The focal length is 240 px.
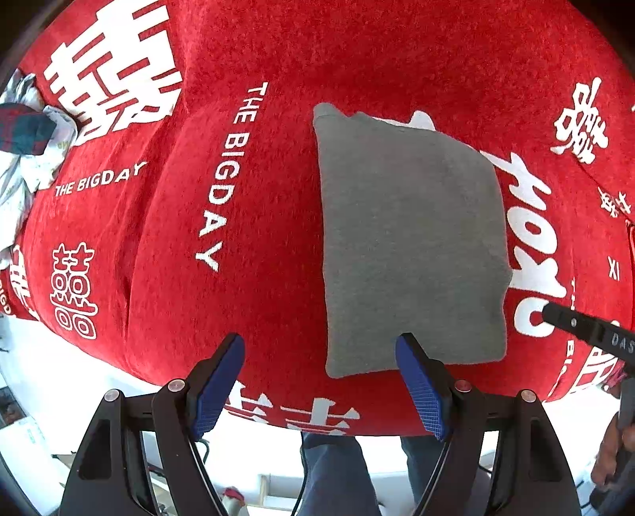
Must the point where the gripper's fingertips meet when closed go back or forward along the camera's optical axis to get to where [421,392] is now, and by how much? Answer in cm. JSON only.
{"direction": "back", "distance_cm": 5.0}

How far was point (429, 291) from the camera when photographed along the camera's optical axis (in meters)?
0.21

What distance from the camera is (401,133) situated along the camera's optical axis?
243mm

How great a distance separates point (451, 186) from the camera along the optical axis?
0.22 m

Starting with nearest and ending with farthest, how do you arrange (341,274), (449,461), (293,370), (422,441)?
(449,461) < (341,274) < (293,370) < (422,441)

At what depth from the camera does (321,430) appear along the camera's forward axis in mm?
284

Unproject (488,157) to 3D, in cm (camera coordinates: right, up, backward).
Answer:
(26.6, 17.9, -28.7)

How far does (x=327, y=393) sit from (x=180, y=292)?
0.21m

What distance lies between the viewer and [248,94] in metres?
0.30

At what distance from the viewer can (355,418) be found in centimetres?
26.6

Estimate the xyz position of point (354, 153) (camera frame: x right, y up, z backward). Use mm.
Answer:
(35, 119, -226)

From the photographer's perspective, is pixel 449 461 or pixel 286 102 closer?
pixel 449 461

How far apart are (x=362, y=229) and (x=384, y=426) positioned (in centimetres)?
25.3

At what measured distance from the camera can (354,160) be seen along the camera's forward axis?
22.3cm

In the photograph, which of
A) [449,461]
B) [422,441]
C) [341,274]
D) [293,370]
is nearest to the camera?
[449,461]

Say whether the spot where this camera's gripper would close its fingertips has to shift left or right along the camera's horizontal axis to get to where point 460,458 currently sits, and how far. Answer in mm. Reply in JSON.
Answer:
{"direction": "right", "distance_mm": 38}

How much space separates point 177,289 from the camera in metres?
0.27

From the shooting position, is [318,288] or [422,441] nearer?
[318,288]

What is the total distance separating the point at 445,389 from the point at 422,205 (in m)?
0.19

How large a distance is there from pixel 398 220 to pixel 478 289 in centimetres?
10.9

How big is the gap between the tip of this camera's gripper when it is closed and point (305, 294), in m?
0.13

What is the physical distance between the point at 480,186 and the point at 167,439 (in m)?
0.33

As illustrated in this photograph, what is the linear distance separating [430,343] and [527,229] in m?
0.26

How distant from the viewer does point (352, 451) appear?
348mm

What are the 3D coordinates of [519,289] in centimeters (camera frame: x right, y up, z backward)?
(28.0, -2.6, -25.8)

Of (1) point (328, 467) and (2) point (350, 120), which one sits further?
(1) point (328, 467)

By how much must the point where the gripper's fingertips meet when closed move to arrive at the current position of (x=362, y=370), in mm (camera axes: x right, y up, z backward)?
(41, -58, -83)
